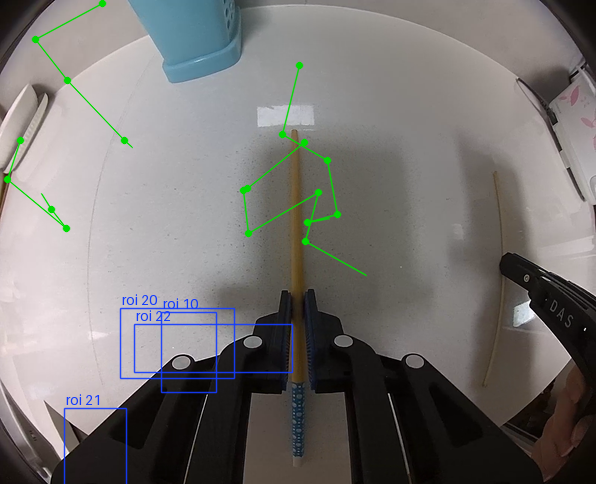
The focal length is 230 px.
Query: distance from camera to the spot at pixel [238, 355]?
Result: Approx. 6.9 cm.
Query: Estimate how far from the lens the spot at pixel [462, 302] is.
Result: Approx. 13.1 cm.
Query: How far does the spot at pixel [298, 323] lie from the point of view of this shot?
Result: Approx. 12.1 cm.
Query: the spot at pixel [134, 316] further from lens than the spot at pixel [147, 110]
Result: No.
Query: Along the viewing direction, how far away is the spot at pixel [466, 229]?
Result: Approx. 14.0 cm.
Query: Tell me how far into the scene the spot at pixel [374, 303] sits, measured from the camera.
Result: Approx. 13.2 cm.
